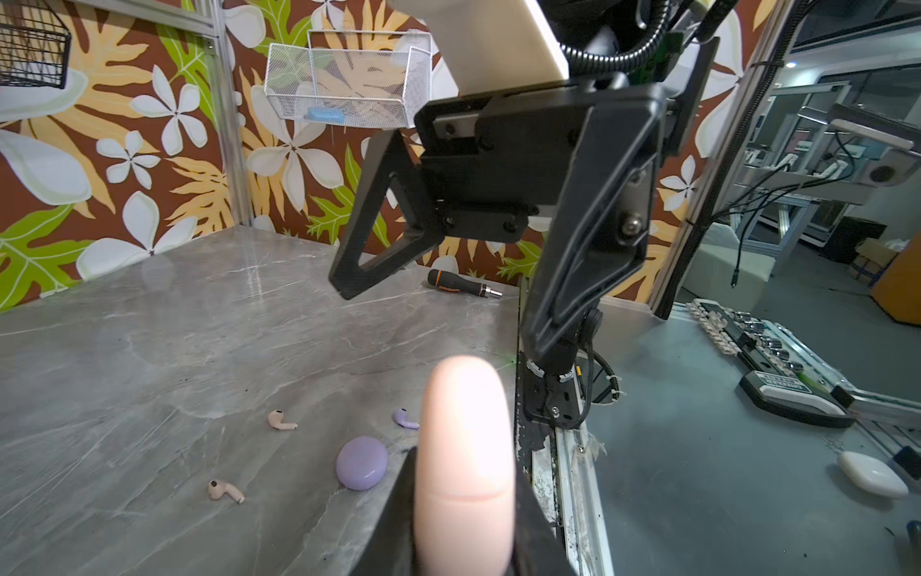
<question>Find the true width of the round lavender case. Say it as you would aloud.</question>
<answer>Fifty millimetres.</answer>
<question>Pick the farther one: the round lavender case or the black-and-orange screwdriver.</question>
<answer>The black-and-orange screwdriver.</answer>
<question>I want to know how far the pink earbud located at column 277, row 419 is from the camera. Say it as you would aloud.</question>
<answer>Three hundred fifty-five millimetres.</answer>
